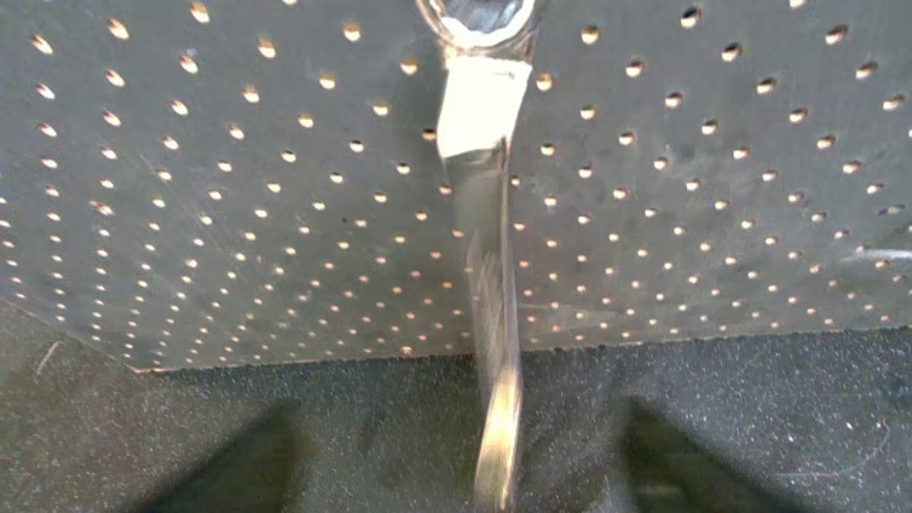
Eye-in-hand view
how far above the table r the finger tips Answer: 17.7 cm.
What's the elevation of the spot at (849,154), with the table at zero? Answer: 13.7 cm.
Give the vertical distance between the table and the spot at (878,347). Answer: 0.0 cm.
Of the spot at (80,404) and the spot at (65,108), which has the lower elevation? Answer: The spot at (80,404).
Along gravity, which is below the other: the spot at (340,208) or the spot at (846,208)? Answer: The spot at (846,208).
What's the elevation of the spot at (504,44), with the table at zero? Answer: 19.8 cm.
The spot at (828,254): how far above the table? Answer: 7.7 cm.
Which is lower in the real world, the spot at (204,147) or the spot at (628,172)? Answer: The spot at (628,172).
